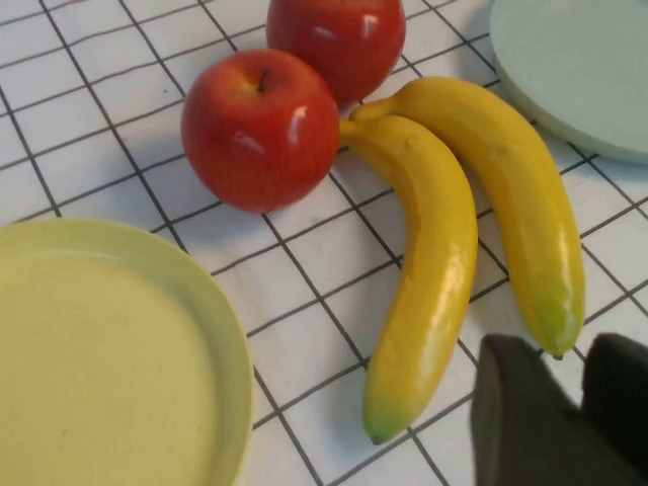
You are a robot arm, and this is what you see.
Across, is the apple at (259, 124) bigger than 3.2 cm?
Yes
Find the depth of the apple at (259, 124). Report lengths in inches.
About 11.0 in
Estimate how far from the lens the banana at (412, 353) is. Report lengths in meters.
About 0.260 m
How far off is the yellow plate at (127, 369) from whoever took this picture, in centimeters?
About 28.9 cm
